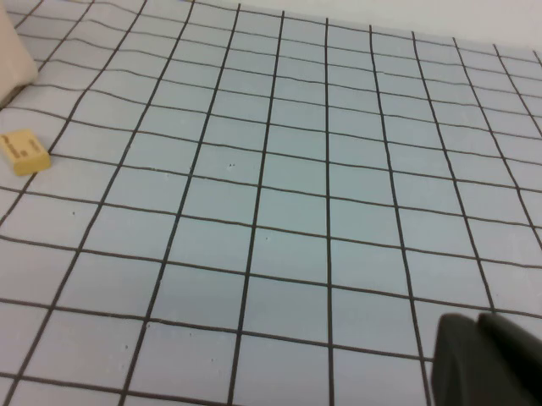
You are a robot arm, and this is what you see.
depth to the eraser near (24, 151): 346 millimeters
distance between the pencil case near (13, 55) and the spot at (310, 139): 234 millimeters
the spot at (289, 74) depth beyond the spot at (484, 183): 65 millimeters
